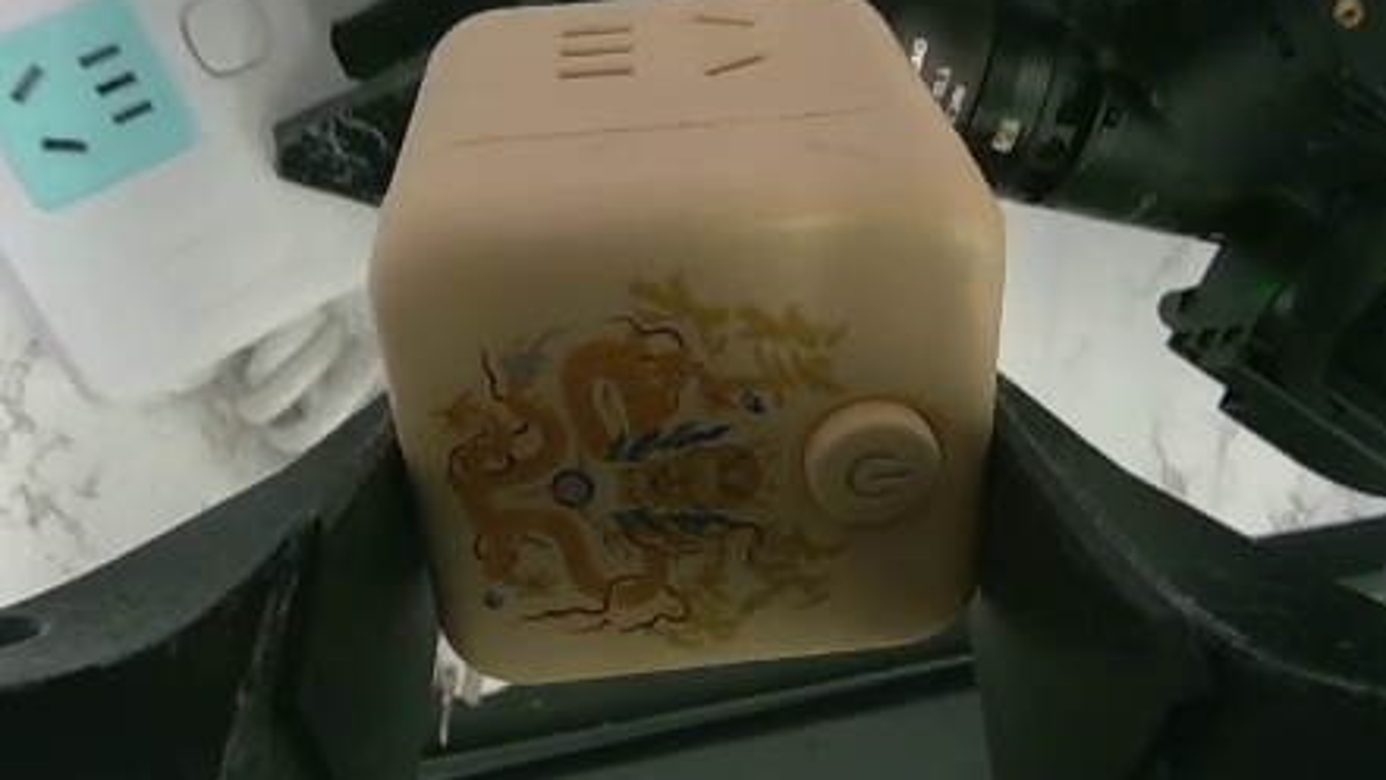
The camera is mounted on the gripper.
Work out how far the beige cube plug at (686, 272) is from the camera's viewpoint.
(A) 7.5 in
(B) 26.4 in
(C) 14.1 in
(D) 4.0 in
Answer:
(D) 4.0 in
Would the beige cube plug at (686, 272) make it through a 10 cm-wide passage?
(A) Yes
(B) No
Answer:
(A) Yes
